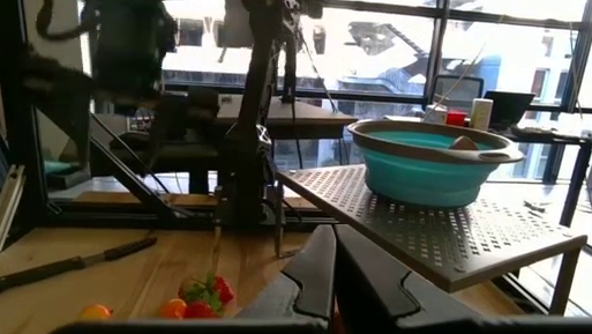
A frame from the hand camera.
[INFO] the spot at <502, 38> / the spot at <462, 173> distance (cm): 361.0
[INFO] distance from camera to the spot at <502, 38> (cm): 335.1
[INFO] sensor-to-spot at <205, 43> distance (cm): 316.5
